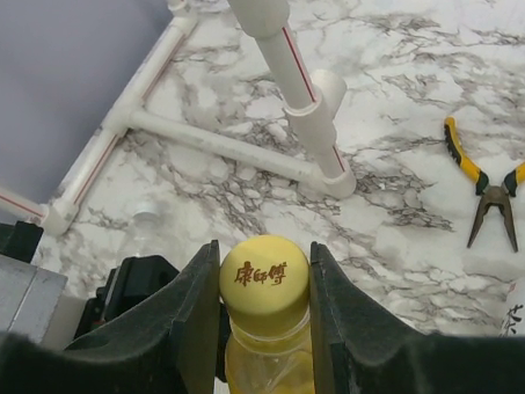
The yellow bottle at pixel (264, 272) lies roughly 1.3 centimetres from the fingertips.
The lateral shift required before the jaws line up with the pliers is 21.6 centimetres to the right.
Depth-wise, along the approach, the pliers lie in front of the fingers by 21.1 centimetres.
